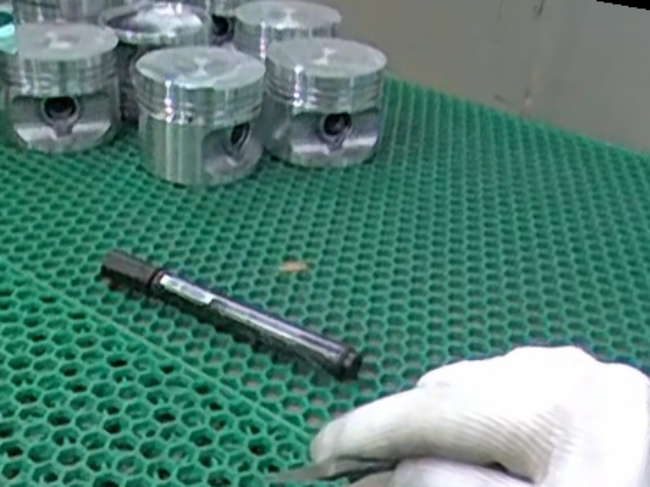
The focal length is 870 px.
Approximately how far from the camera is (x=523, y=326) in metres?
0.443

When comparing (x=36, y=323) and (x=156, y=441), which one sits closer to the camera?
(x=156, y=441)

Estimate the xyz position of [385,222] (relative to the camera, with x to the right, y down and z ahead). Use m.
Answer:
(0.036, -0.013, 0.526)

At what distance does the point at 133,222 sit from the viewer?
1.628 ft

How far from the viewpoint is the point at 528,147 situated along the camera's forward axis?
617mm

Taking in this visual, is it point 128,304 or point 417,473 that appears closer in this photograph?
point 417,473

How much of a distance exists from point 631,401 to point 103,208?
320 mm

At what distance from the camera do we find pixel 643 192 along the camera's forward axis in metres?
0.587

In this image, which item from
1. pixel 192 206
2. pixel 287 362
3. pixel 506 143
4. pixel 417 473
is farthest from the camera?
pixel 506 143

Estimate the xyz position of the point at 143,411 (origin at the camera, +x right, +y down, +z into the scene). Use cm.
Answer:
(-7.6, 7.0, 36.3)

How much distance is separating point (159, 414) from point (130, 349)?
46 millimetres

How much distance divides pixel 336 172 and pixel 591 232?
0.164 meters

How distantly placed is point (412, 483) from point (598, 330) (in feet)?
0.615

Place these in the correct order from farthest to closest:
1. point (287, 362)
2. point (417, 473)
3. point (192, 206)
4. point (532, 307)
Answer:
point (192, 206), point (532, 307), point (287, 362), point (417, 473)

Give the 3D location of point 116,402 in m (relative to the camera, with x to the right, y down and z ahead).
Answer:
(-0.089, 0.067, 0.367)

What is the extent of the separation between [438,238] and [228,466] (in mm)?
221

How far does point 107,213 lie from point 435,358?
0.696 ft

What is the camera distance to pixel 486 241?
0.513m

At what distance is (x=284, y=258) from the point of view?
1.560ft

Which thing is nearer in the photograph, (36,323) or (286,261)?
(36,323)

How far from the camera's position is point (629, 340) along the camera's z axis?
1.458 ft

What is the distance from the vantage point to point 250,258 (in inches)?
18.71

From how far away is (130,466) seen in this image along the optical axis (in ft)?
1.107
